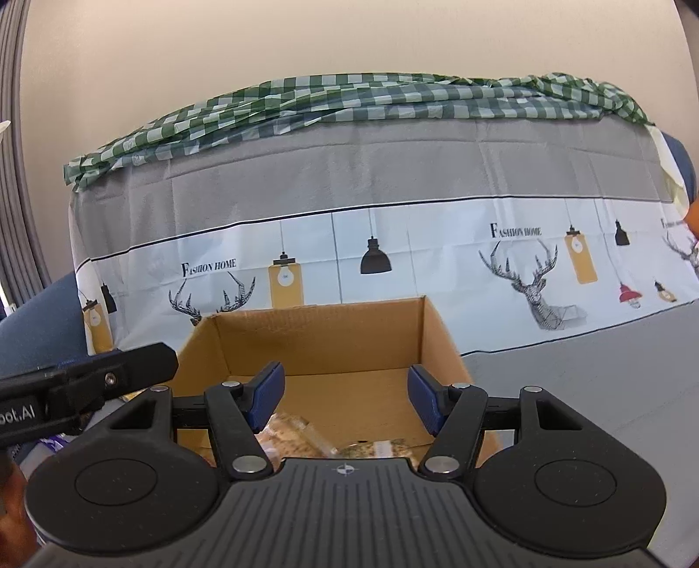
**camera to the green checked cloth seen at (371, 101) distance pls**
55.2 cm

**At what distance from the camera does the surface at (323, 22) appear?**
60.4 cm

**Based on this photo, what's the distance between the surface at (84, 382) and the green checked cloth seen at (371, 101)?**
62.5 cm

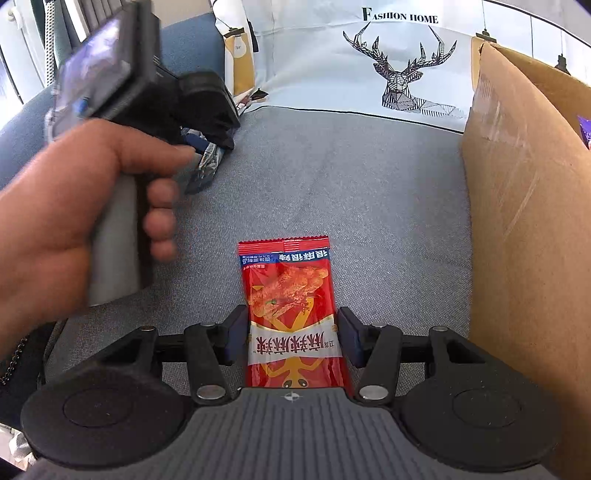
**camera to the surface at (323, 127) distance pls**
30.7 cm

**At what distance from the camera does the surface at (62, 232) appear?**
7.9 cm

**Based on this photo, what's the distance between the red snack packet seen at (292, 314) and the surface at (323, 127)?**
25.0 cm

